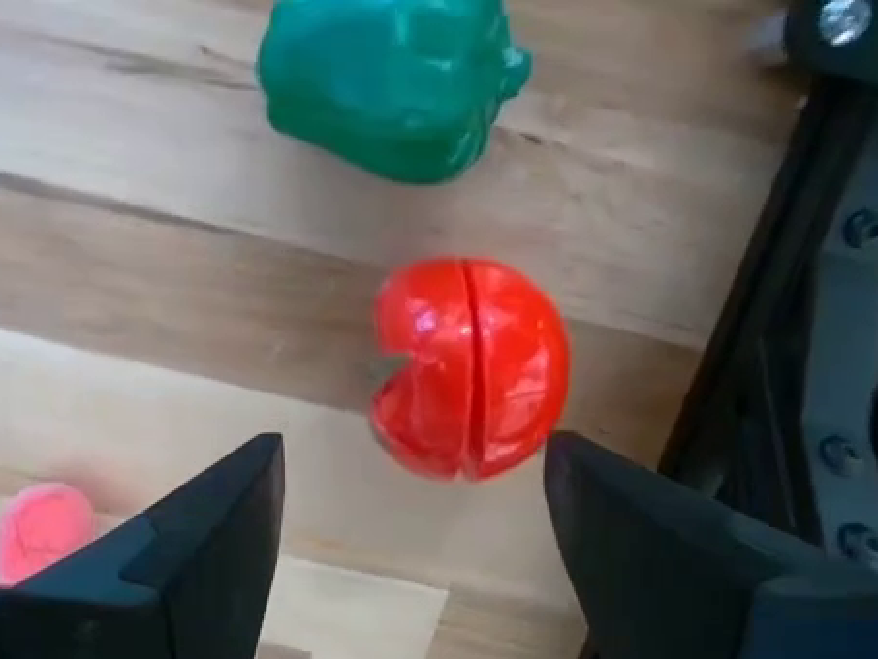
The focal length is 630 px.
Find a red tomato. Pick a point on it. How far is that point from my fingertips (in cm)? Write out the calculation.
Where the fingertips would meet: pixel (425, 458), depth ~ 10.9 cm
Red tomato: pixel (470, 404), depth ~ 13.3 cm
Ahead = object depth - fingertip depth = 13.3 - 10.9 = 2.4 cm
Right of the fingertips ~ 1.2 cm
Down from the fingertips ~ -0.7 cm
Distance = sqrt(ahead**2 + right**2 + down**2) = sqrt(2.4**2 + 1.2**2 + (-0.7)**2) = 2.8 cm
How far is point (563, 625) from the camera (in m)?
0.215
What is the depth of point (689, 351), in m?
0.186
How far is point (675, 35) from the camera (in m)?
0.162
